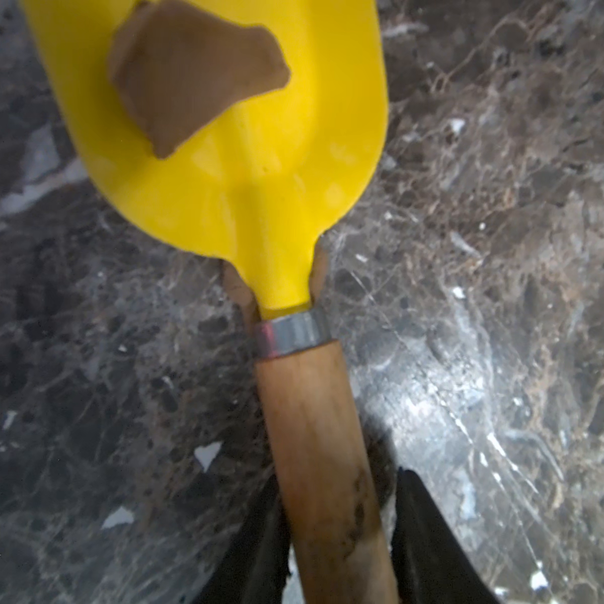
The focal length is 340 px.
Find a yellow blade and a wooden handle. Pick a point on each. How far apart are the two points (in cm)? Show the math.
Yellow blade: at (271, 172), depth ~ 8.0 cm
Wooden handle: at (317, 447), depth ~ 7.5 cm
Offset across the image ~ 6.0 cm
Depth offset = 8.0 - 7.5 = 0.5 cm
Distance = sqrt(offset across the image**2 + depth offset**2) = sqrt(6.0**2 + 0.5**2) = 6.0 cm
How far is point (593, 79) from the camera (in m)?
0.10
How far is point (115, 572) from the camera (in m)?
0.09
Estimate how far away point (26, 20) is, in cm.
8.3
